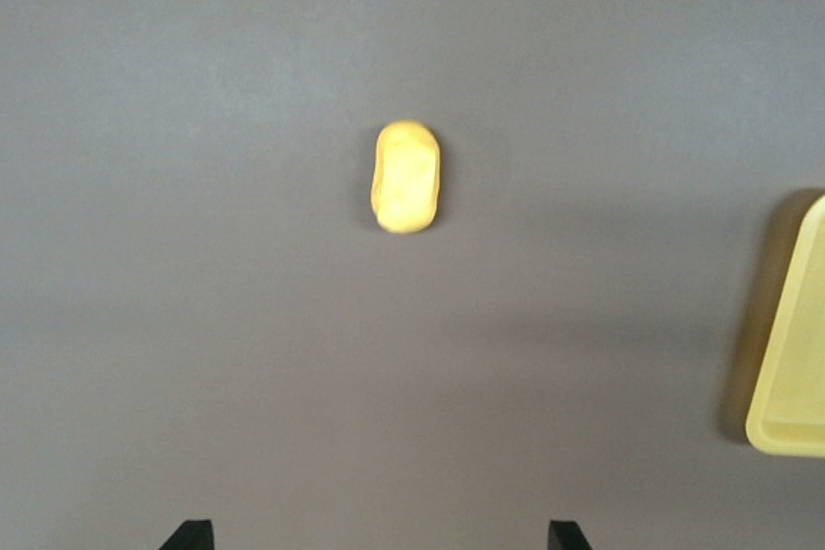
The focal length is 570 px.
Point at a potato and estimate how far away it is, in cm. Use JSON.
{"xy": [409, 177], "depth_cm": 46.2}
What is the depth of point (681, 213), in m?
0.509
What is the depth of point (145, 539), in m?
0.658
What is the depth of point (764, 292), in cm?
52.8
